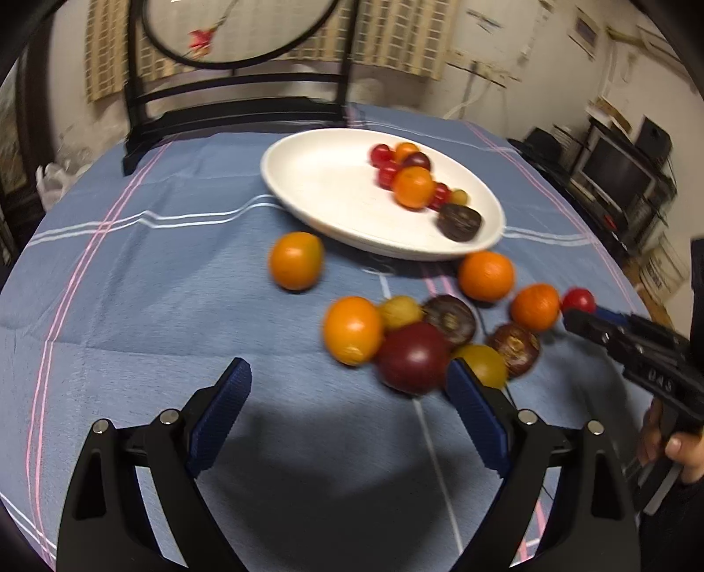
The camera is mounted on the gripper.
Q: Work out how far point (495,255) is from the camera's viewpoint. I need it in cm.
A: The distance from the camera to point (495,255) is 18.4cm.
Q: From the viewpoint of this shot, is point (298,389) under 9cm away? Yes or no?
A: no
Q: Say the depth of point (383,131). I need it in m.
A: Seen from the camera, point (383,131) lies at a depth of 0.433m.
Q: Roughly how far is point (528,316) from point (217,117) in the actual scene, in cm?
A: The straight-line distance between point (528,316) and point (217,117) is 46.8cm.
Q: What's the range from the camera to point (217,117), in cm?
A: The distance from the camera to point (217,117) is 32.1cm.
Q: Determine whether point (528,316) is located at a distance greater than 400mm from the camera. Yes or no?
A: no
